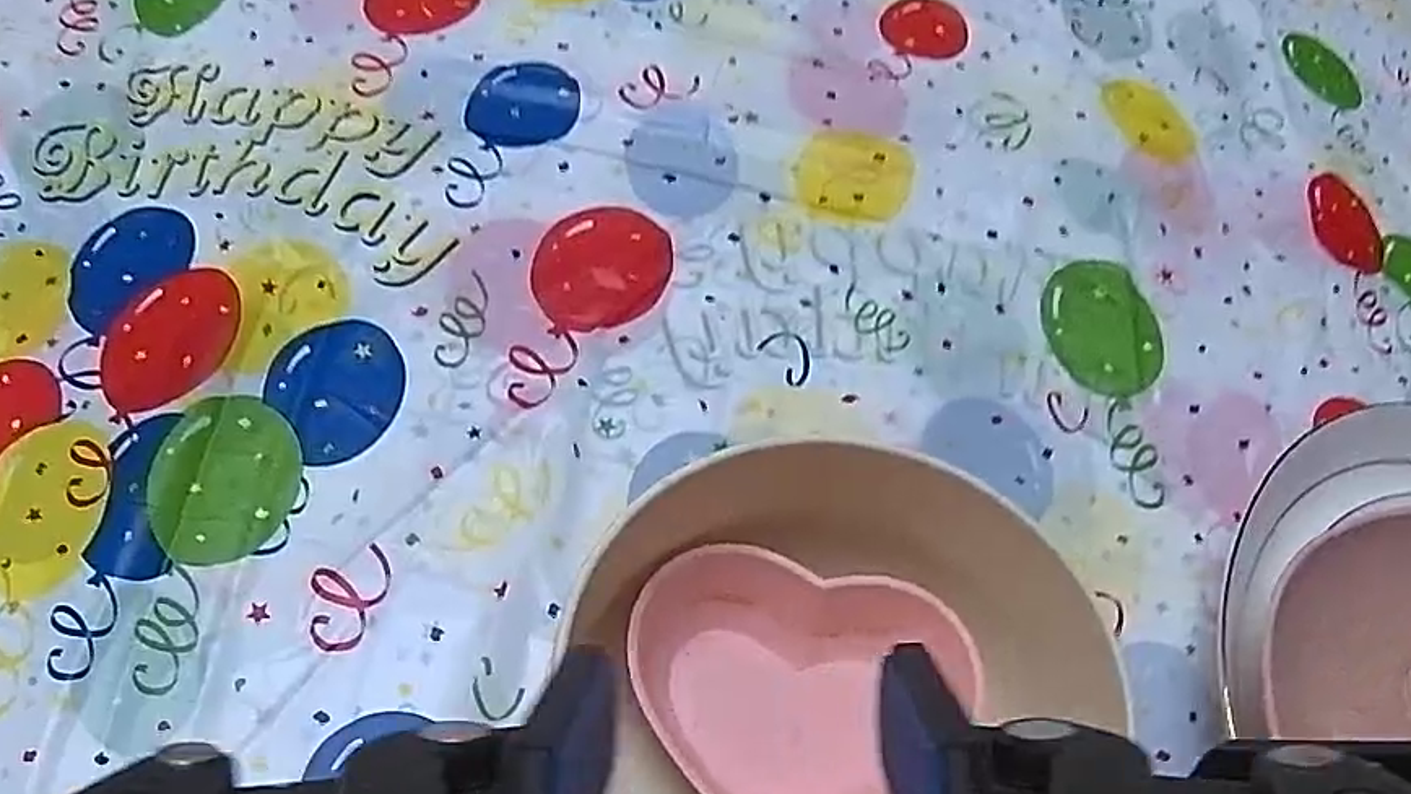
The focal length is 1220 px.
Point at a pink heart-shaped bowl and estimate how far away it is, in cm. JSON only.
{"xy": [756, 653], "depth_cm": 26.5}
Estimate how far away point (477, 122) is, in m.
0.40
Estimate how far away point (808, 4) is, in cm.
46.0
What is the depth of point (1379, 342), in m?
0.41
